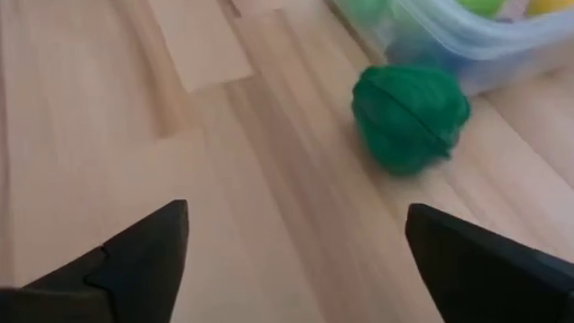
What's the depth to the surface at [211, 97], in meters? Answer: About 0.202 m.
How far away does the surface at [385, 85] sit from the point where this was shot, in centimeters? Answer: About 16.9 cm.
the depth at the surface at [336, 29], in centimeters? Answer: About 24.4 cm.
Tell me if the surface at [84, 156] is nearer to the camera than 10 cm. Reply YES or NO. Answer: NO.
